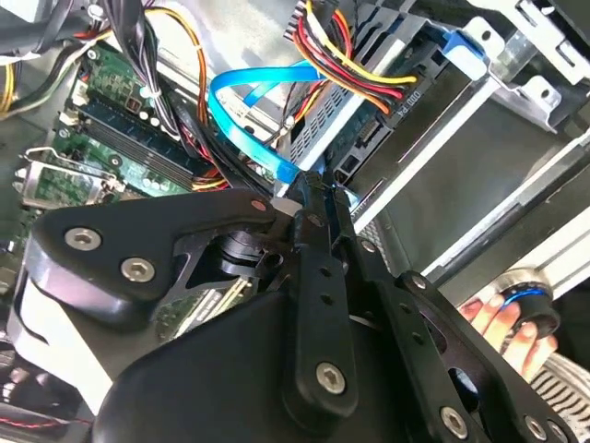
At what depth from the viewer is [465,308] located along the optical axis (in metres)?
0.424

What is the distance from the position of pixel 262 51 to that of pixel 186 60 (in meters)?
0.058

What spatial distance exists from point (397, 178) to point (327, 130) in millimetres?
39

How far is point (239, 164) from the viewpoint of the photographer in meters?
0.246

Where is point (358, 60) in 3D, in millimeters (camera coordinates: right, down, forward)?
(33, -82, 188)

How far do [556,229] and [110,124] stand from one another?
279mm

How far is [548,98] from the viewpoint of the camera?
0.473 ft

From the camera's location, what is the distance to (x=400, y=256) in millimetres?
245

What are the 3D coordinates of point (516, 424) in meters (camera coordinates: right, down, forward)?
(0.047, 0.043, 0.076)

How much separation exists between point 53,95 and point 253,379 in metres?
0.315

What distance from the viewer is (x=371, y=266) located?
0.115 meters

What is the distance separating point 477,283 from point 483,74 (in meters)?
0.097

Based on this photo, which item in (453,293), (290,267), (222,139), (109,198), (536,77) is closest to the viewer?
(290,267)

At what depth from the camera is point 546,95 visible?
0.471 feet

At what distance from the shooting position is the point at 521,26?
0.397 feet

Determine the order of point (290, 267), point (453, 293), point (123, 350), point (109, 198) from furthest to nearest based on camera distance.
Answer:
point (109, 198)
point (453, 293)
point (290, 267)
point (123, 350)

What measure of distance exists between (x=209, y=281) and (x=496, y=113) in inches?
8.07

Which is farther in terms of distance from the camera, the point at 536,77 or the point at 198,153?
the point at 198,153

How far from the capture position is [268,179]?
10.25 inches

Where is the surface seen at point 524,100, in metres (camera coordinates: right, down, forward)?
(0.101, -0.052, 0.158)

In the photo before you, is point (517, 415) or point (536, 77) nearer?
point (517, 415)

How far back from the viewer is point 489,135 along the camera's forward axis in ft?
0.716
